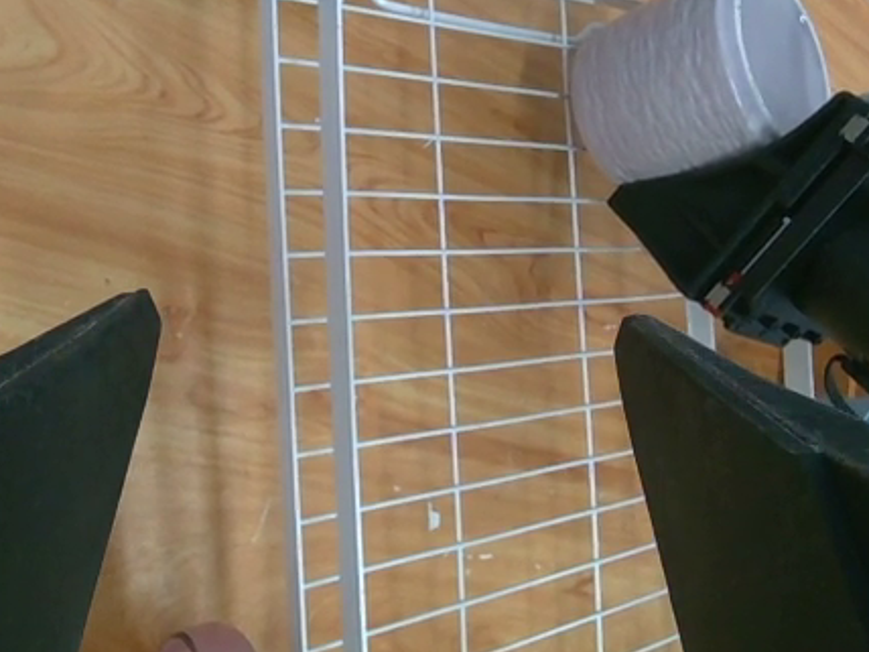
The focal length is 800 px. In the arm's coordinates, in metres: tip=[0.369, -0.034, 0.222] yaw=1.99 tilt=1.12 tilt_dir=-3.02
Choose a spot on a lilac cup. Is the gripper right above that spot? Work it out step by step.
Lilac cup: at (691, 66)
Where the gripper would land: (121, 330)
Gap right in the picture ≈ 0.194 m
Gap up in the picture ≈ 0.117 m
Picture right, in the arm's axes = (cos(yaw), sin(yaw)) = (cos(1.99), sin(1.99)) = (-0.407, 0.913)
Picture up, in the arm's axes = (-sin(yaw), cos(yaw)) = (-0.913, -0.407)
Move = gap right × picture right + gap up × picture up = 0.194 × (-0.407, 0.913) + 0.117 × (-0.913, -0.407) = (-0.186, 0.130) m
New position = tip + move = (0.369, -0.034) + (-0.186, 0.130) = (0.183, 0.096) m
Length of the move = √((-0.186)² + 0.130²) = 0.227 m
Lined up (within 0.02 m)? 0.227 ≥ 0.02, so no
